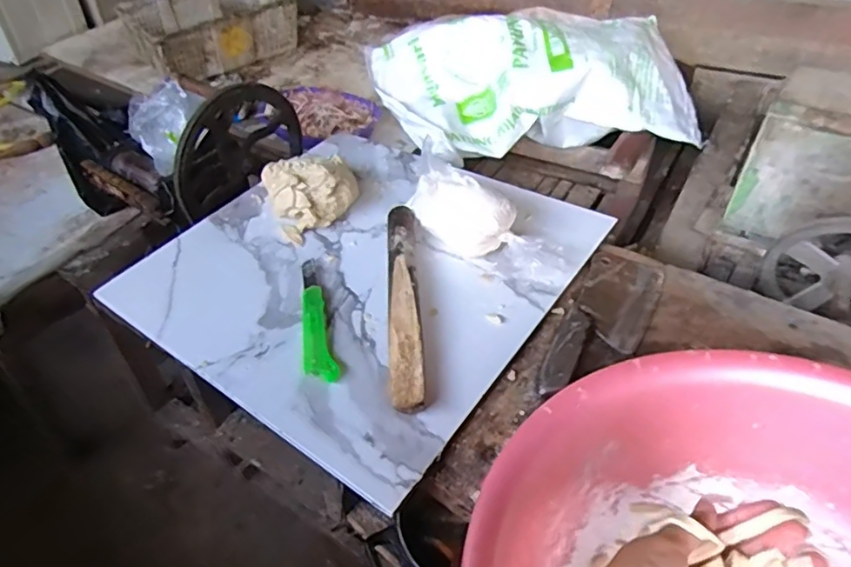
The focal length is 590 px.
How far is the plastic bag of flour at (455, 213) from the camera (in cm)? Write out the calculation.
Edges: (416, 186), (506, 240)
Physical size ≈ 13.6 cm
Size in the image = sqrt((506 - 416)^2 + (240 - 186)^2) = 105 px
Distance = focal length * physical size / size in the image = 590 * 13.6 / 105 = 76.4 cm
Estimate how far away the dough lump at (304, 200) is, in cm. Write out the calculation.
Edges: (261, 183), (357, 183)
Physical size ≈ 14.0 cm
Size in the image = 357 - 261 = 96 px
Distance = focal length * physical size / size in the image = 590 * 14.0 / 96 = 86.0 cm
